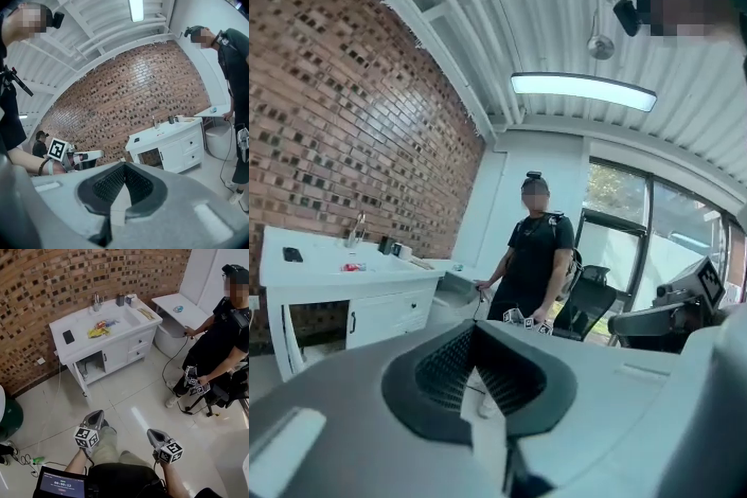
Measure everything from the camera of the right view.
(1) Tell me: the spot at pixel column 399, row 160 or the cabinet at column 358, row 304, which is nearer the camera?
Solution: cabinet at column 358, row 304
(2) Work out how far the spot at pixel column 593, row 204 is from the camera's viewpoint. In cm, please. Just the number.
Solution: 198
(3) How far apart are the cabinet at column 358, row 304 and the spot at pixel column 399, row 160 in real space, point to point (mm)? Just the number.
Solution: 1012
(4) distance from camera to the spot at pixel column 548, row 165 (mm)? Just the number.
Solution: 1836
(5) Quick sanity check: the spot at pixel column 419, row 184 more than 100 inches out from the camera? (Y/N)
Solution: N
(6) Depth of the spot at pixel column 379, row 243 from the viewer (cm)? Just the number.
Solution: 100
